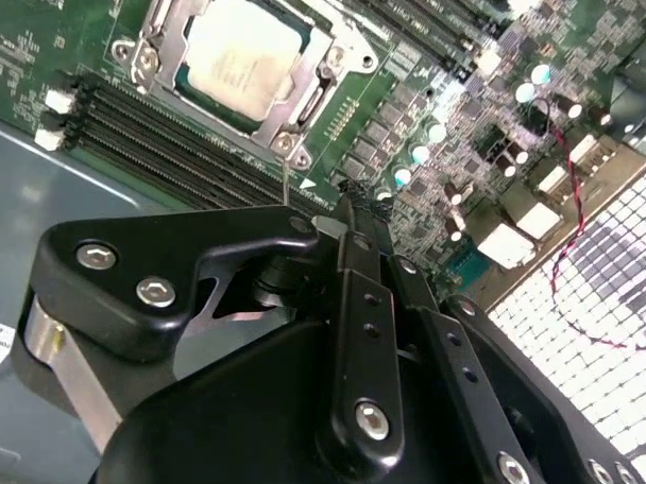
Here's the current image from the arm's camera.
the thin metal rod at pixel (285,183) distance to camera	8.5 in
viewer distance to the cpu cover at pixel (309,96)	7.4 in
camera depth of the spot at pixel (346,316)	3.2 in
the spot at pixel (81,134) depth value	8.0 in
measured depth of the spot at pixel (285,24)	6.8 in
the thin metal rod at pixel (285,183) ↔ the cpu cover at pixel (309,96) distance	1.8 in
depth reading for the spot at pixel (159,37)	7.1 in
